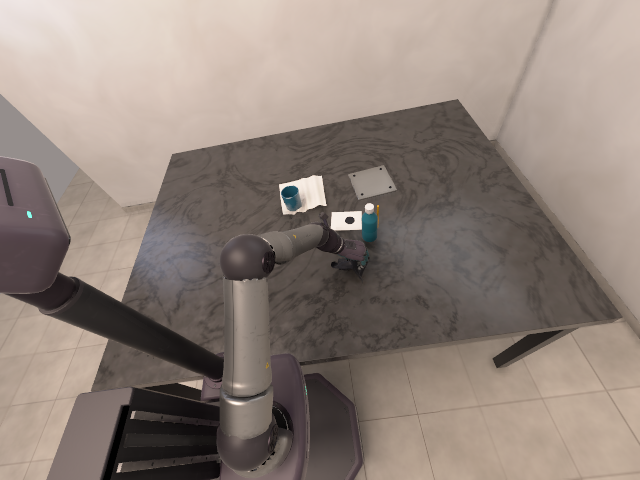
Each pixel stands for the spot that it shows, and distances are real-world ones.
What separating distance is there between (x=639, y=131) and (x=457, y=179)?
0.90 meters

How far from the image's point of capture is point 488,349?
1.52 meters

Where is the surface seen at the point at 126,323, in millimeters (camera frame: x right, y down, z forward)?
(-293, 127, 426)

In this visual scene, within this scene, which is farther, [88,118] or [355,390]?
[88,118]

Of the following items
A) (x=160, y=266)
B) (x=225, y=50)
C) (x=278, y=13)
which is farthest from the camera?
(x=225, y=50)

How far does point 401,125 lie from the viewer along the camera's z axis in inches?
59.97

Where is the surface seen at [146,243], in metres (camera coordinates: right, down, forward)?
(-0.801, 0.016, 1.297)

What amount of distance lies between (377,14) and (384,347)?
1768mm

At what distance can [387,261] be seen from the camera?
41.66 inches

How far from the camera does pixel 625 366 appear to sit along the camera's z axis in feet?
4.55

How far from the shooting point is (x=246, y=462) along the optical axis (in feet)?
1.66

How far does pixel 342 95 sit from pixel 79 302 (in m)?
1.97

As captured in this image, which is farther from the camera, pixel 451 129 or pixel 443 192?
pixel 451 129

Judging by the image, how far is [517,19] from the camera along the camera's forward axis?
1.68 meters

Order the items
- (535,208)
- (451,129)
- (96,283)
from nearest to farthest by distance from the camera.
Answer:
(535,208) → (451,129) → (96,283)

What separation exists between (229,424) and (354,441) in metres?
0.89

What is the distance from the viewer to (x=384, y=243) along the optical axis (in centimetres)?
110.6

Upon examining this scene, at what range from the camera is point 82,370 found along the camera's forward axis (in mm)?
1789

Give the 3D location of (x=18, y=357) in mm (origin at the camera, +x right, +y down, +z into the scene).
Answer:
(-2051, 799, 1910)

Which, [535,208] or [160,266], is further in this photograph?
[160,266]

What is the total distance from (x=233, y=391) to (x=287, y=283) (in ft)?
1.88

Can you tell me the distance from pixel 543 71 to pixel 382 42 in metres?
1.04

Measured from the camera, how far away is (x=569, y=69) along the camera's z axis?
158.9 centimetres
